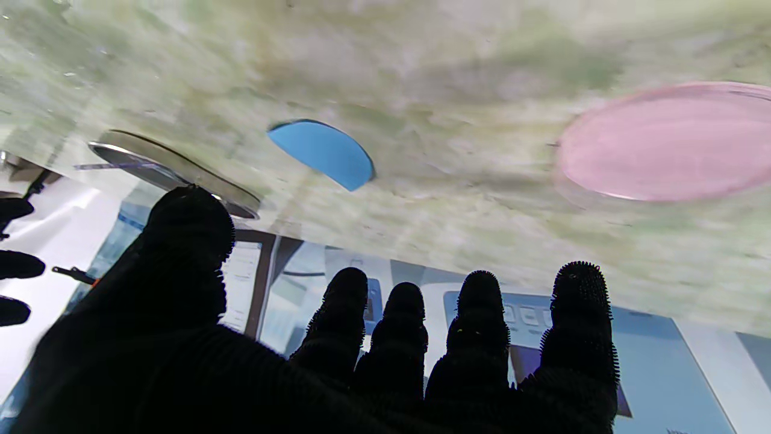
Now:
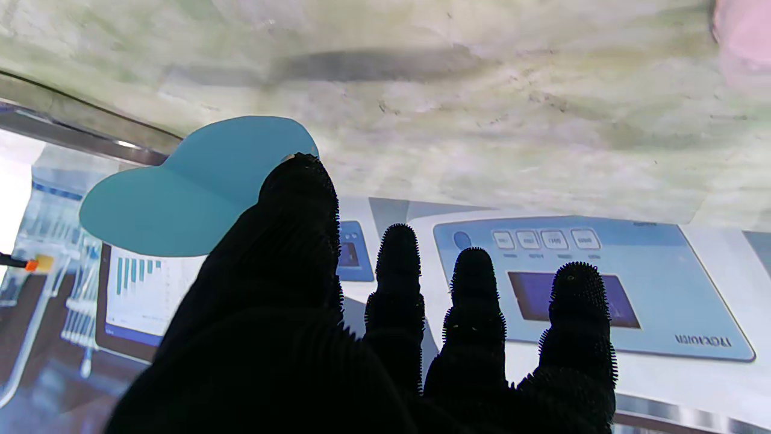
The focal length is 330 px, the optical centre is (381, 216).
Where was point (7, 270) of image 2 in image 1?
[79, 285]
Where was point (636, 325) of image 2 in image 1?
[628, 414]
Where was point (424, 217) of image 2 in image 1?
[436, 283]
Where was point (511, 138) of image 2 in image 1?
[483, 224]
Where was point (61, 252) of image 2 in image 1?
hidden
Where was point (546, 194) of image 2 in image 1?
[527, 271]
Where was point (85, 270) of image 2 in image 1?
hidden
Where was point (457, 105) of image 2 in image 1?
[441, 198]
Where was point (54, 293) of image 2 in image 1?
hidden
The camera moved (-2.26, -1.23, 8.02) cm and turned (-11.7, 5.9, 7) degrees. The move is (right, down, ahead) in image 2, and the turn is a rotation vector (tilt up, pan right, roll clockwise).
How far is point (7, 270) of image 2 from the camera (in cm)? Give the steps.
Same point in image 1: (79, 285)
Lens distortion: too large to triangulate
Estimated depth: about 79.5 cm
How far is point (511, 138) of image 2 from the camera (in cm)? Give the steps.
Same point in image 1: (483, 224)
Lens distortion: small
With the camera's turn undone = (483, 224) rotated by (11.7, -5.9, -7) degrees = (444, 146)
Disparity in x = 444 - 511 = -67 px
Pixels from centre = 444 - 381 = 63 px
Depth = (focal length * move right - pixels from centre * move ahead) / disparity = (330 * (-2.26) - 63 * 8.02) / (-67) = (-745.8 - 505.26) / (-67) = -1251.06 / (-67) = 18.7 cm
